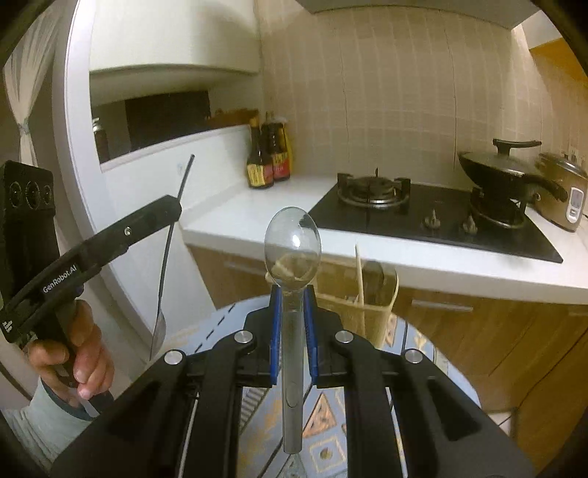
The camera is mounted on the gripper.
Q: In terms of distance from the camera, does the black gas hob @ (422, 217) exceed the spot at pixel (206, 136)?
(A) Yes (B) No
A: B
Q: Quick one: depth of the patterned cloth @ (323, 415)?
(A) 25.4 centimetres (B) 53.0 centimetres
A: A
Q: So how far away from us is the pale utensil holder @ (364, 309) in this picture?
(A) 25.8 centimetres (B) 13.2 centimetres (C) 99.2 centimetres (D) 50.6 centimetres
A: A
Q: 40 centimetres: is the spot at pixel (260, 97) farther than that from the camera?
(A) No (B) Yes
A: B
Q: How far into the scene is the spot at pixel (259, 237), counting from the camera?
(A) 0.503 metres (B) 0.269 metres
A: A
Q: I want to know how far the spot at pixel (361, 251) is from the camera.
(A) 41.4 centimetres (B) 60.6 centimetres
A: A
